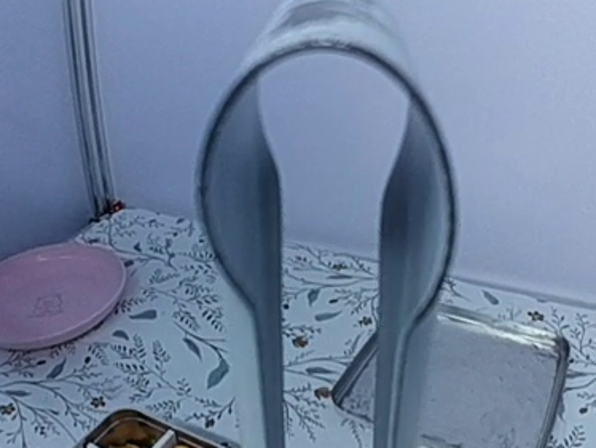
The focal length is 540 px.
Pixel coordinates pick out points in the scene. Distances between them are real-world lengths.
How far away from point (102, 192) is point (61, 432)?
497mm

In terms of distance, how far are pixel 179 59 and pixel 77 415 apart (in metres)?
0.47

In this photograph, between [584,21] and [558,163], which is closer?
[584,21]

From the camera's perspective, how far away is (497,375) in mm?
459

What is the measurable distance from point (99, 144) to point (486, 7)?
23.44 inches

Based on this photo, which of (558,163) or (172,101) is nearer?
(558,163)

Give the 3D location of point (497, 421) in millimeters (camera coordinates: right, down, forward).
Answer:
(165, 165, 411)

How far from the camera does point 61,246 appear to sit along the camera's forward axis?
64.8 cm

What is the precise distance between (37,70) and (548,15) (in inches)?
25.85

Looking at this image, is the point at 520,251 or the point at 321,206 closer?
the point at 520,251

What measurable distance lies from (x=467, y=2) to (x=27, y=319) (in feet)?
1.91

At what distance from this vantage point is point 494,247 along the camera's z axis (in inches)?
23.75

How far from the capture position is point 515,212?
1.889ft

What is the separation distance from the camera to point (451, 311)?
550mm

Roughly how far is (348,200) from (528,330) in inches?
10.58

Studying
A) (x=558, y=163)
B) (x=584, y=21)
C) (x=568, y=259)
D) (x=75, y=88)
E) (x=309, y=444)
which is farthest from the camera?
(x=75, y=88)

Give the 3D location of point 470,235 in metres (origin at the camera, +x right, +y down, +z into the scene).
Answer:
(0.201, 0.013, 0.611)

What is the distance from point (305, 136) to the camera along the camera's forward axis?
2.152 ft

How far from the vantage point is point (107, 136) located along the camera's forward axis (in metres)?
0.81

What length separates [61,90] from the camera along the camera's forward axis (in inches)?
29.13

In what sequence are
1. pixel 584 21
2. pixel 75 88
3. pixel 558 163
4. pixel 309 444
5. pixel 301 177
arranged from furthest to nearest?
pixel 75 88
pixel 301 177
pixel 558 163
pixel 584 21
pixel 309 444

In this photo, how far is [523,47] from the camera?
1.648 feet

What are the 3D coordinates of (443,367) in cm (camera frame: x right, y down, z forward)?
(13.3, 13.2, 47.4)
